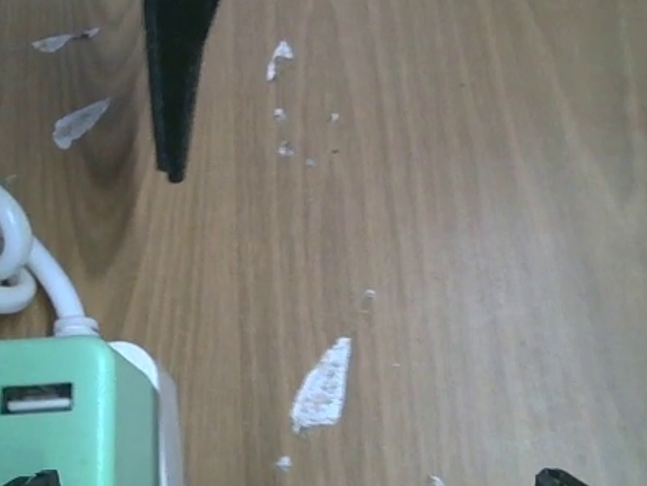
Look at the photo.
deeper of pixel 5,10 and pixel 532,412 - pixel 5,10
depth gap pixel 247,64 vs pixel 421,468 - 5 cm
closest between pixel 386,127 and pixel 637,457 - pixel 637,457
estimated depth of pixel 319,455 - 17 cm
